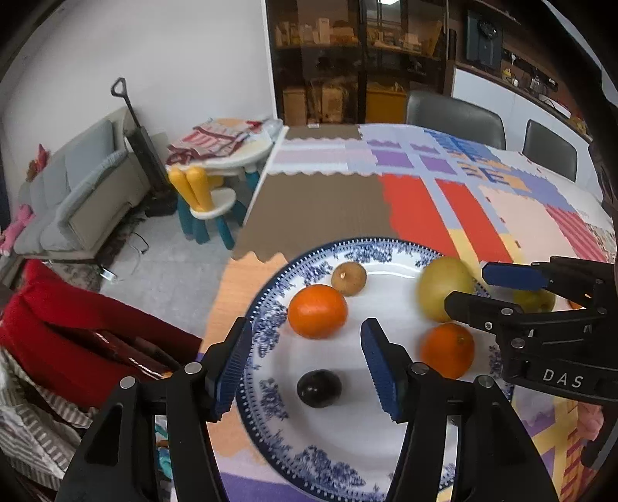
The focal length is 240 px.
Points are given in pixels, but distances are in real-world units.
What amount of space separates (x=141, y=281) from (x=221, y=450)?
1381 mm

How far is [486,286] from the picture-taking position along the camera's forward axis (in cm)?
18.5

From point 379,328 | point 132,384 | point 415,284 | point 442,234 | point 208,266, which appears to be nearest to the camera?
point 132,384

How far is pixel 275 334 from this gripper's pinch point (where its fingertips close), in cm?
4.3

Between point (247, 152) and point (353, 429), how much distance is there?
42.77 inches

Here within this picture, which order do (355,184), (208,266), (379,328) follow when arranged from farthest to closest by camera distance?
(208,266), (355,184), (379,328)

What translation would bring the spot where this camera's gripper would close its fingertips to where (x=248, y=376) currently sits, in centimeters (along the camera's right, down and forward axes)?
(-3.8, 4.0, 0.9)

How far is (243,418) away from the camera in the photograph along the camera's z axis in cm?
11.9

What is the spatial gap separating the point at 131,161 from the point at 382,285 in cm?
190.7

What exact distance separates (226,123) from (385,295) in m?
1.416

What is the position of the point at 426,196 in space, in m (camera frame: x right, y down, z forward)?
(0.163, -0.090, 0.285)

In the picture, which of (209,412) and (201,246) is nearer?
(209,412)

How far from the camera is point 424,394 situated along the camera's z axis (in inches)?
2.40

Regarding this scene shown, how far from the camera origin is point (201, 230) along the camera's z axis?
4.072 ft

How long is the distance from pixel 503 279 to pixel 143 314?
16.30 inches

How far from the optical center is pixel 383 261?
20.4 cm

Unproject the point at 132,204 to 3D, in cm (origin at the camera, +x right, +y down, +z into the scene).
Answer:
(-134.5, -45.4, 143.6)

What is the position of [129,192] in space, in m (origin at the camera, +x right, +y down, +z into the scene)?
(-1.328, -0.526, 1.367)

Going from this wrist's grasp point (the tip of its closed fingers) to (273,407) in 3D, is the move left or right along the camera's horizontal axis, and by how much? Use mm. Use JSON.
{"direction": "left", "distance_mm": 20}

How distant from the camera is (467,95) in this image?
0.691 m

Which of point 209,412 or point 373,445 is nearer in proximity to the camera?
point 209,412

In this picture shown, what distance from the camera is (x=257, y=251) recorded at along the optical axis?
230 mm

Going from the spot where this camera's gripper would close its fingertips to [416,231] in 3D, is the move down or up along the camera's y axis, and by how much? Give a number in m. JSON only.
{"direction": "up", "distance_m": 0.069}

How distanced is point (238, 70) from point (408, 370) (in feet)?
5.148

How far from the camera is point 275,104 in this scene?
3.145 feet

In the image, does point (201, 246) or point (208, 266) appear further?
point (201, 246)

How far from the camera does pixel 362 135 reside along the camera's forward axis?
1.446ft
